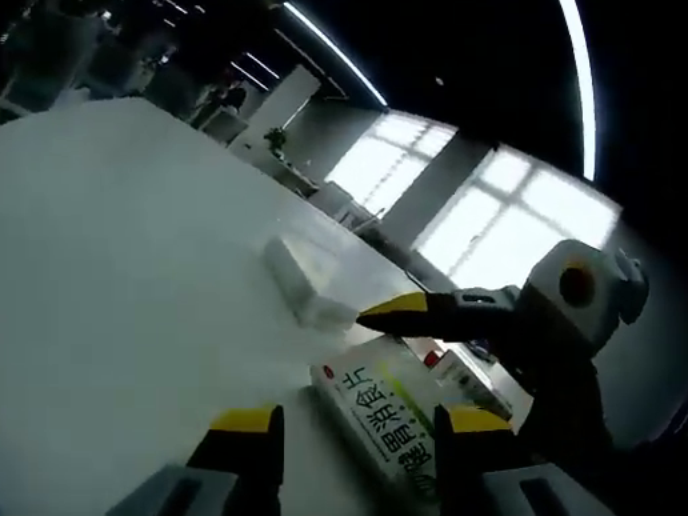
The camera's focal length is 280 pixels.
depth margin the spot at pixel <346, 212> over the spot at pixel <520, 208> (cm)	89
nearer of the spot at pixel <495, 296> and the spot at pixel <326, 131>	spot at pixel <495, 296>
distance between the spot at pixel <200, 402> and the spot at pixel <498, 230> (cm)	302
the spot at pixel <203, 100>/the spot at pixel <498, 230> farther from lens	spot at pixel <498, 230>
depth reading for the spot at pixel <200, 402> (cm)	11
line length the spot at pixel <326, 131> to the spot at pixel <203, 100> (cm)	417
